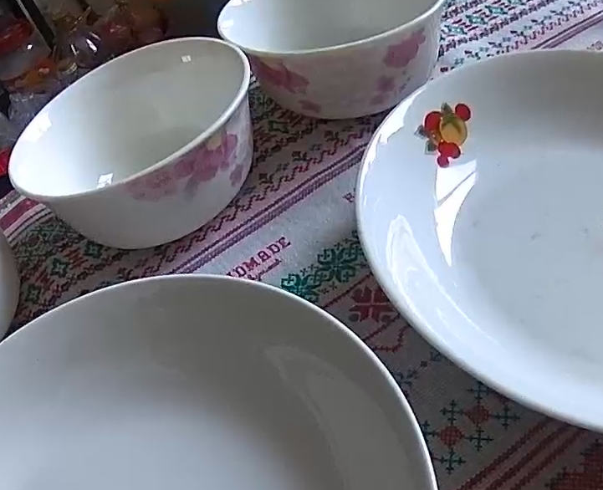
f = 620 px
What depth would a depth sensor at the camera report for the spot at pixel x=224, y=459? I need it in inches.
6.4 in.
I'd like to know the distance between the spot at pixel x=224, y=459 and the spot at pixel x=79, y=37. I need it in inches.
50.9 in.
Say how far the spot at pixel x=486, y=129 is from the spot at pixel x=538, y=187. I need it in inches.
1.3 in.
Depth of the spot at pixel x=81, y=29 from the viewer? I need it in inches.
49.4 in.
